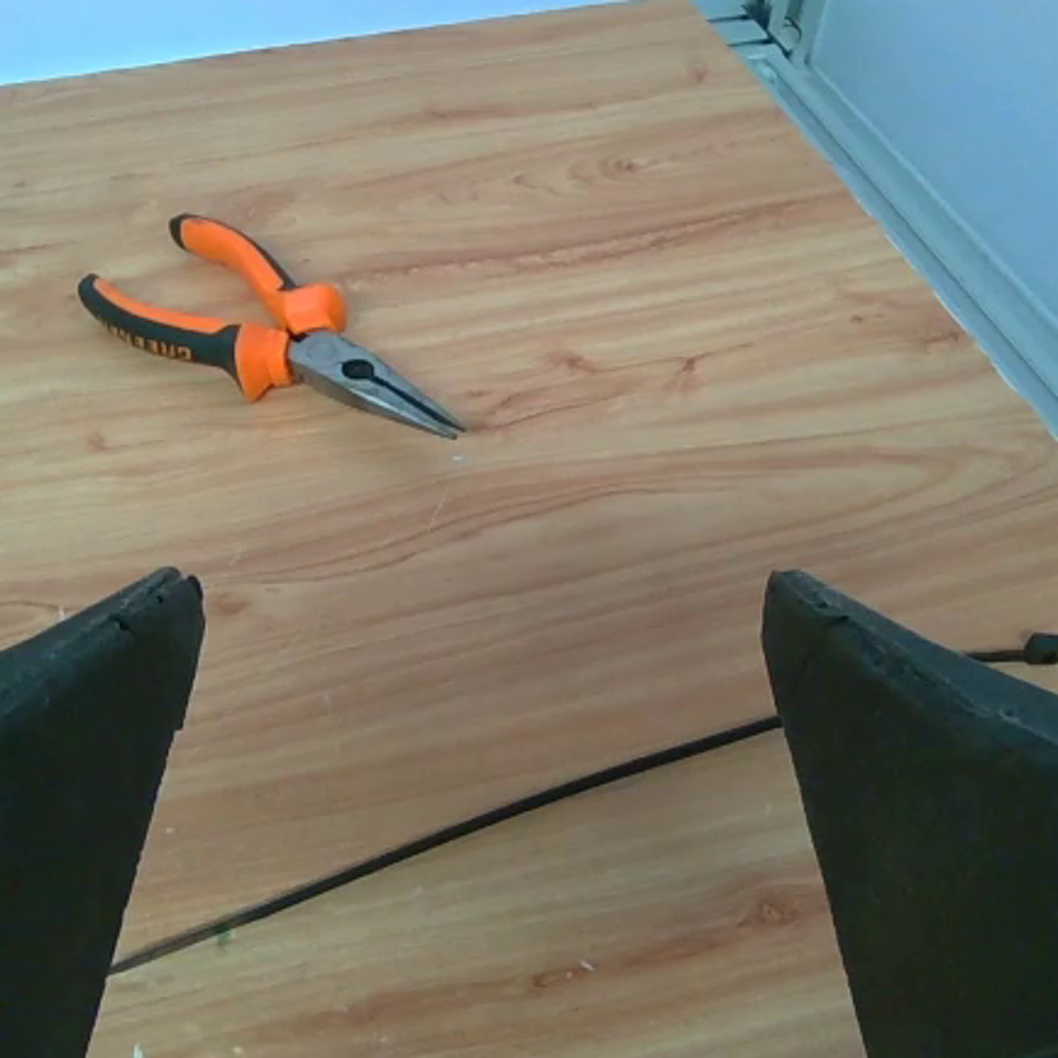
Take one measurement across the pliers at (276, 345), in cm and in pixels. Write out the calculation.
True span ~ 4.3 cm
Opposite edges: (252, 400), (304, 287)
Span in pixels = sqrt((304 - 252)**2 + (400 - 287)**2) = 124 px
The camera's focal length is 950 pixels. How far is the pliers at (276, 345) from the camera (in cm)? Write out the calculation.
Depth = focal length * true span / span in pixels = 950 * 4.3 / 124 = 32.9 cm
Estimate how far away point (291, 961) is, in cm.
20.9
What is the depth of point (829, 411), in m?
0.31
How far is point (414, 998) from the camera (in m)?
0.20
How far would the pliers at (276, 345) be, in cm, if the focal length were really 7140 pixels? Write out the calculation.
Depth = focal length * true span / span in pixels = 7140 * 4.3 / 124 = 247.6 cm
